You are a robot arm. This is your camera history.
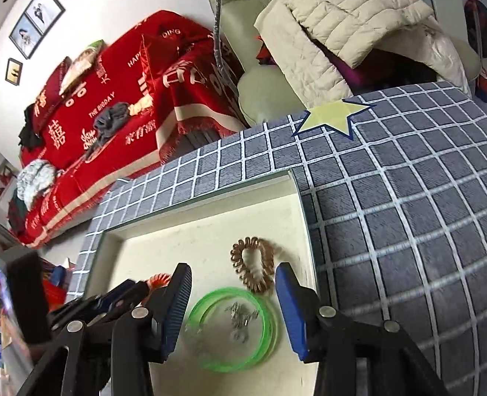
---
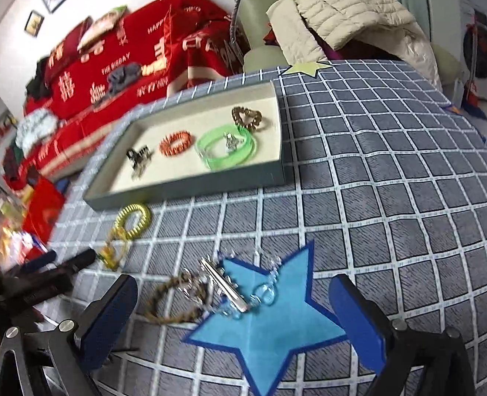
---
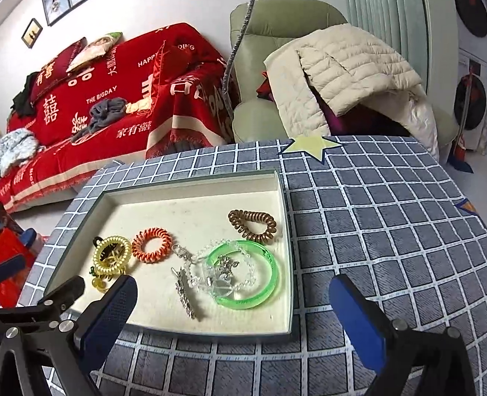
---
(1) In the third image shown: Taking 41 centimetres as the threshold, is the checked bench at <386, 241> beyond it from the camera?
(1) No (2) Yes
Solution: (1) No
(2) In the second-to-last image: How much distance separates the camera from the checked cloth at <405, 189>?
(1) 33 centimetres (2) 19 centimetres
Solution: (2) 19 centimetres
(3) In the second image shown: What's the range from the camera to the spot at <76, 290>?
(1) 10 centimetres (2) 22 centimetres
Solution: (2) 22 centimetres
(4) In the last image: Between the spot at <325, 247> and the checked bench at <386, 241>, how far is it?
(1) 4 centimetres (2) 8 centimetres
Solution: (2) 8 centimetres
